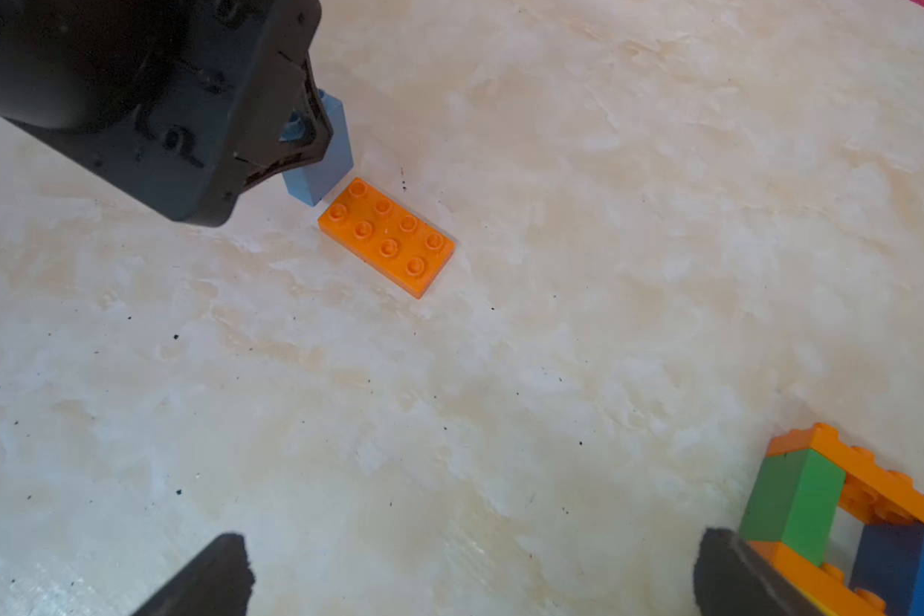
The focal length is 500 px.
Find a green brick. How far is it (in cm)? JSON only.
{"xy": [795, 496], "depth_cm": 19.9}
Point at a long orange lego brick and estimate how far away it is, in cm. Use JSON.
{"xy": [879, 493], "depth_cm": 20.3}
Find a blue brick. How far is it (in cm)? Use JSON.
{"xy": [908, 568], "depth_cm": 19.4}
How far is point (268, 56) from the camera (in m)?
0.115
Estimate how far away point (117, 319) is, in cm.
23.5
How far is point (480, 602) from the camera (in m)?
0.201
